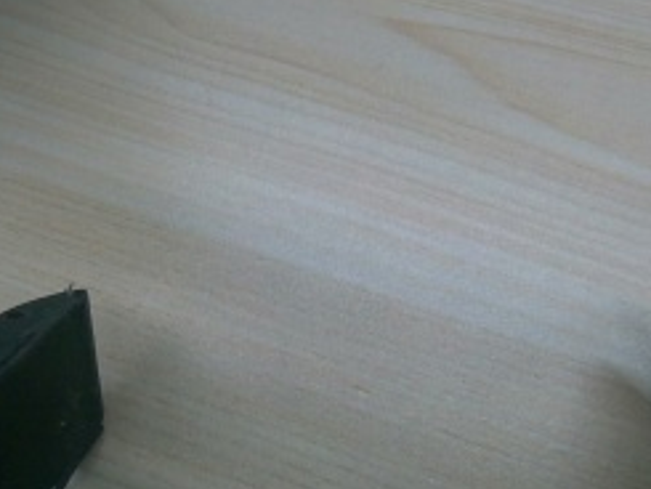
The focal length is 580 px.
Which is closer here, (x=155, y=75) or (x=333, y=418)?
(x=333, y=418)

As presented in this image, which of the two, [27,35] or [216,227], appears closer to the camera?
[216,227]

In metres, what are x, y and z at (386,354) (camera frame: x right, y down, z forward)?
(0.011, 0.020, 0.103)

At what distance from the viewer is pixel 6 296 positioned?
10.9 cm

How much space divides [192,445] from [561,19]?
0.130 meters

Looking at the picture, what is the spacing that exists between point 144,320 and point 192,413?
0.020m

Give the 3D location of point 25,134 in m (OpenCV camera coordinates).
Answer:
(-0.066, -0.024, 0.128)

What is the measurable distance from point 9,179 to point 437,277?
91mm

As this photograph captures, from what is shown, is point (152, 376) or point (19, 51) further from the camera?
point (19, 51)

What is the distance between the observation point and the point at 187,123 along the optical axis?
12.9 centimetres

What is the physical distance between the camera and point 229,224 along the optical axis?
0.116 metres

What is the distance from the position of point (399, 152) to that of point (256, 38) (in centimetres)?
4.8

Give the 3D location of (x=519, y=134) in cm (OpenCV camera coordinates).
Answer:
(4.2, -2.4, 12.7)

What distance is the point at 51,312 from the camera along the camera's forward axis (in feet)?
0.245

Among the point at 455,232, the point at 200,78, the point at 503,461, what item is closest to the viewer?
the point at 503,461

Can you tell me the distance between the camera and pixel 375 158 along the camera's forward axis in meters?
0.124

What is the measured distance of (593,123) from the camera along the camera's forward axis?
12.9 cm

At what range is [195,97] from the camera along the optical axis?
0.133m

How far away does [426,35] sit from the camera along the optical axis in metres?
0.142

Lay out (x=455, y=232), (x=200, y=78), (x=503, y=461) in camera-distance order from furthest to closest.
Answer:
(x=200, y=78), (x=455, y=232), (x=503, y=461)

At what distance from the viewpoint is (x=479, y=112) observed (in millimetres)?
130

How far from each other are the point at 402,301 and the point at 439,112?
1.86 inches

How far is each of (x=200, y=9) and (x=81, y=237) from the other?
0.224 feet
